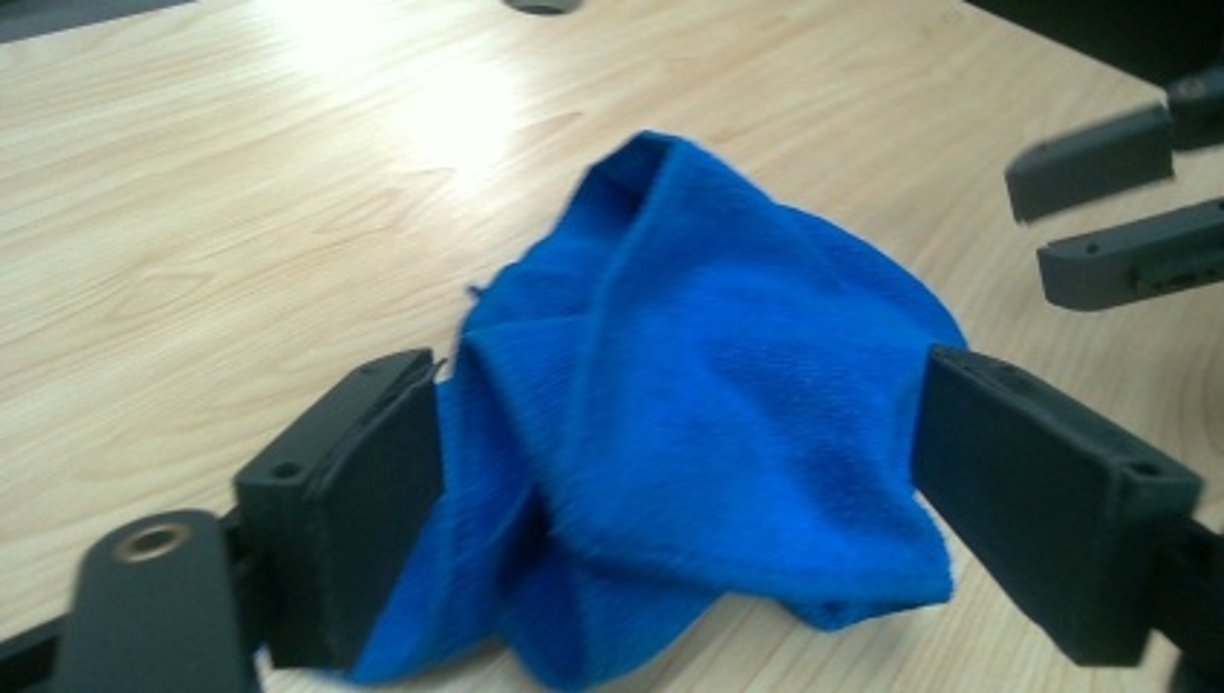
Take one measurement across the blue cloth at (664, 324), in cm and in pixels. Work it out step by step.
Real span ≈ 12.6 cm
Endpoints: (649, 656), (674, 137)
Apparent span = √((674 − 649)² + (656 − 137)²) = 520 px
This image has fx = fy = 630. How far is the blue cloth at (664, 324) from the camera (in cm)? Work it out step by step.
Distance = focal length × real span ÷ apparent span = 630 × 12.6 ÷ 520 = 15.3 cm
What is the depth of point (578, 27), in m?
0.34
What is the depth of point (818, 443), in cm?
15.4
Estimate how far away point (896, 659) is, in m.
0.16
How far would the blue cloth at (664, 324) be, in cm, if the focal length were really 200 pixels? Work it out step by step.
Distance = focal length × real span ÷ apparent span = 200 × 12.6 ÷ 520 = 4.8 cm
